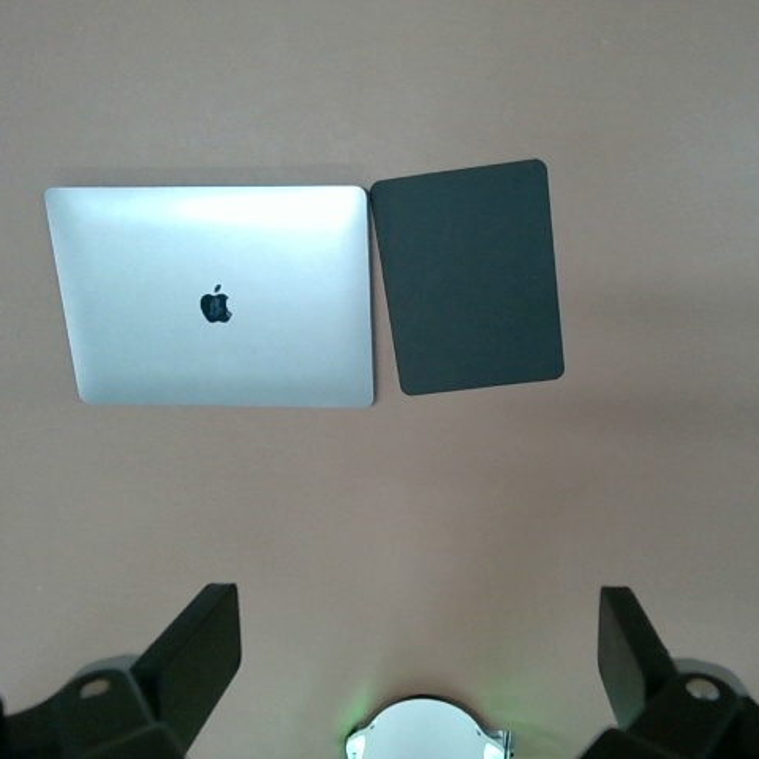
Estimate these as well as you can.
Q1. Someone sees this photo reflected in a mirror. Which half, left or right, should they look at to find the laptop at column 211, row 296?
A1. Right.

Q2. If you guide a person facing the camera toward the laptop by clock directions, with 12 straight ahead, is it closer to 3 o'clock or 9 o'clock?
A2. 3 o'clock.

